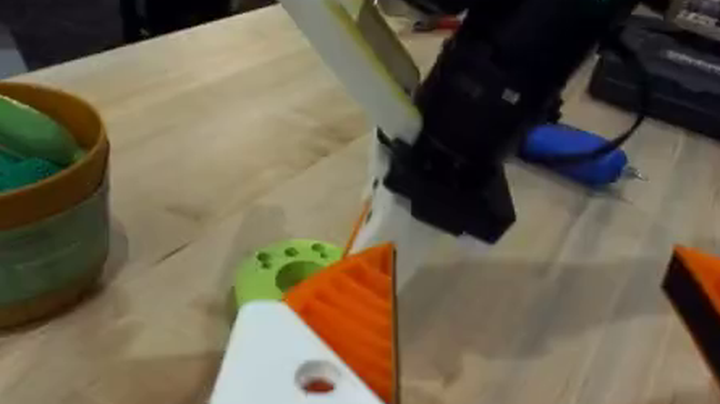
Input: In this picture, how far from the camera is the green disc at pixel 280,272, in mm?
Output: 393 mm
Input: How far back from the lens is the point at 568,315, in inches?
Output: 16.2 in
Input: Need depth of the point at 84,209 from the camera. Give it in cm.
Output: 33.9 cm
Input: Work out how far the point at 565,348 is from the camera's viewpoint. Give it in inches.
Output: 15.2 in
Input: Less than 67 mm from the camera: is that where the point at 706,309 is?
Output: no
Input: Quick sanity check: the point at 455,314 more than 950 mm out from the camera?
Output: no
